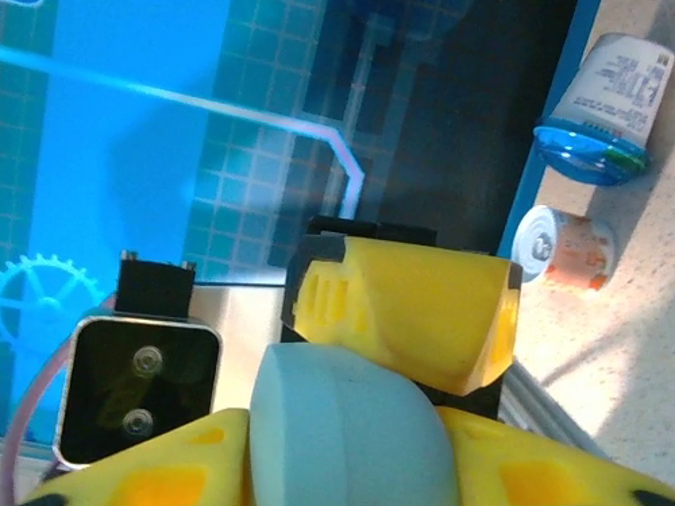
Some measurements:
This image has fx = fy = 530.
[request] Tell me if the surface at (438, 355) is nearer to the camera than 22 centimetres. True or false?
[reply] true
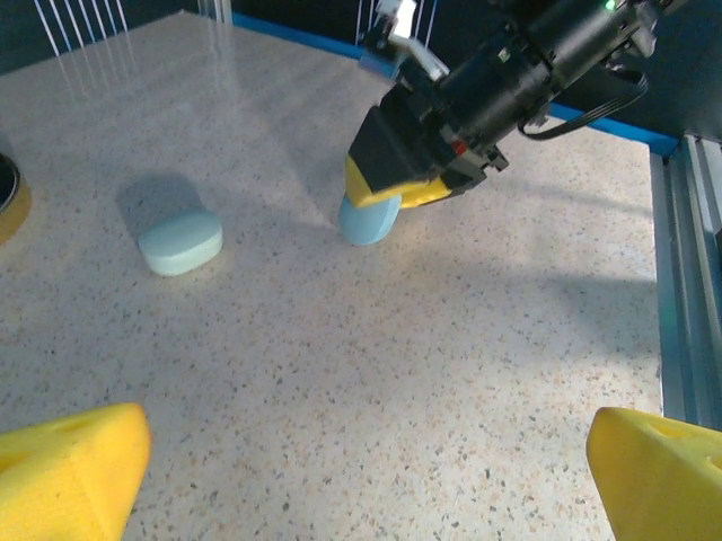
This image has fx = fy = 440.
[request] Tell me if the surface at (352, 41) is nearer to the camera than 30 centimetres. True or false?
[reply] false
